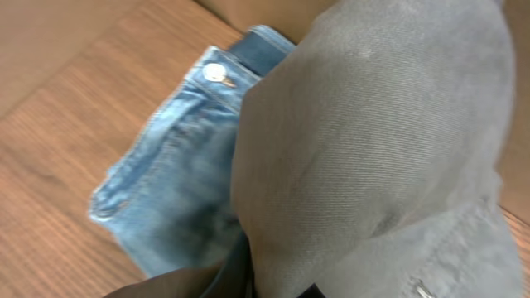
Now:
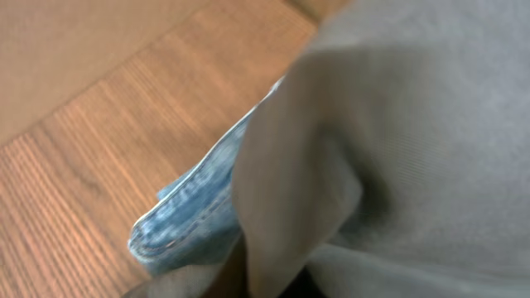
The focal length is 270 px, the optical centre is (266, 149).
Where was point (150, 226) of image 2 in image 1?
[105, 194]
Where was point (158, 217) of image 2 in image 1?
[110, 186]
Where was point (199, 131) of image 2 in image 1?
[137, 121]
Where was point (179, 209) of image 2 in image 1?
[126, 177]
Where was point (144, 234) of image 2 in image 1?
[101, 201]
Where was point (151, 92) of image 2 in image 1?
[90, 93]
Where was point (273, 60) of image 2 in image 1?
[192, 56]
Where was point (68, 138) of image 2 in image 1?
[18, 142]
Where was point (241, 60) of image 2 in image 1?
[165, 58]
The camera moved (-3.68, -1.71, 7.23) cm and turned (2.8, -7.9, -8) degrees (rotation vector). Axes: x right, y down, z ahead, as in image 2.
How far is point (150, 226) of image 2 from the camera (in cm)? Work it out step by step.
Match in image 1: (105, 194)
Lens distortion: small
With the camera's turn undone = (105, 194) rotated by (-2.8, 7.9, 8) degrees = (146, 185)
Shift in y = 185 - 226 = -41 px
Pixels from centre = 185 - 149 = 36 px
Depth = (focal length · move down - pixels from centre · move ahead) / shift = (270 · (-1.71) - 36 · 7.23) / (-41) = (-461.7 - 260.28) / (-41) = -721.98 / (-41) = 17.6 cm
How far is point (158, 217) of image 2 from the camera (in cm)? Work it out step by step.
Match in image 1: (110, 186)
Lens distortion: small
With the camera's turn undone = (110, 186) rotated by (-2.8, 7.9, 8) degrees = (151, 178)
Shift in y = 178 - 217 = -39 px
Pixels from centre = 178 - 149 = 29 px
Depth = (focal length · move down - pixels from centre · move ahead) / shift = (270 · (-1.71) - 29 · 7.23) / (-39) = (-461.7 - 209.67) / (-39) = -671.37 / (-39) = 17.2 cm
